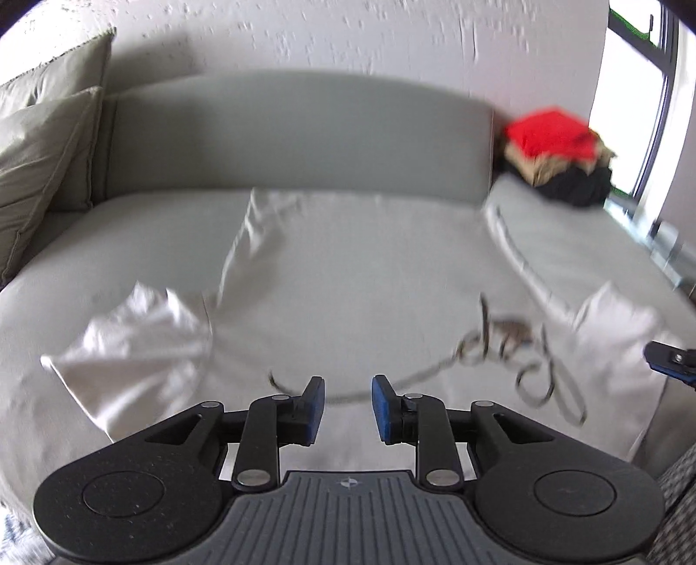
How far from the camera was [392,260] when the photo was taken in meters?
0.399

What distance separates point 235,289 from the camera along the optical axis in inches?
12.39

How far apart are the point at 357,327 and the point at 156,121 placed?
61.9 cm

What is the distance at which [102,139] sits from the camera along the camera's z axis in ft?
1.628

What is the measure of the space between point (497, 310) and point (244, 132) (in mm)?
539

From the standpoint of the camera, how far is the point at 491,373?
25.0 cm

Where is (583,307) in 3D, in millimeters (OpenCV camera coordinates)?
(296, -1, 340)

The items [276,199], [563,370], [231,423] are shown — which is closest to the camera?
[231,423]

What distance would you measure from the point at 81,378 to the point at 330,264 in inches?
11.34

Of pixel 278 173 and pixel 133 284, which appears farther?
pixel 278 173

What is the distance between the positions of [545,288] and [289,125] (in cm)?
52.0

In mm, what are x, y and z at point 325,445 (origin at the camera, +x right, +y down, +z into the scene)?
(-16, 85, 187)

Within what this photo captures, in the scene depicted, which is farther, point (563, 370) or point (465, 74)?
point (465, 74)

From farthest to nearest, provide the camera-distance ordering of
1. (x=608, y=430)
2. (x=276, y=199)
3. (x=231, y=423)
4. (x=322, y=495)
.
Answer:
(x=276, y=199), (x=608, y=430), (x=231, y=423), (x=322, y=495)

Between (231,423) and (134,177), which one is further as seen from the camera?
(134,177)

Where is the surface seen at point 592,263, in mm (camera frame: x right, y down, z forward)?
(353, -65, 378)

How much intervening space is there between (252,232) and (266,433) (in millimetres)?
378

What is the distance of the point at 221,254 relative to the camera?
1.203ft

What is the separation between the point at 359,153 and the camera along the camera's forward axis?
1.854ft

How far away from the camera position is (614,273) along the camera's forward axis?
352 millimetres

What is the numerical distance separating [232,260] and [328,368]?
0.194 m

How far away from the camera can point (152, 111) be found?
0.498 m

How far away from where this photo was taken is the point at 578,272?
14.84 inches
